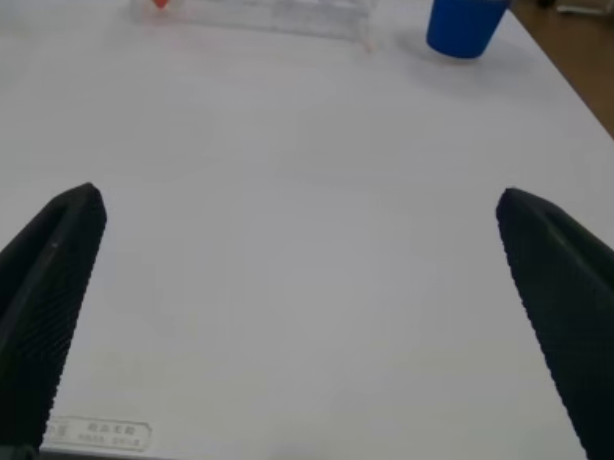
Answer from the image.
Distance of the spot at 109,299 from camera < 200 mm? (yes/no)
No
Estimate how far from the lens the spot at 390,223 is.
333 mm
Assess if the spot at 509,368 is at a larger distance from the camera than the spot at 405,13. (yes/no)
No
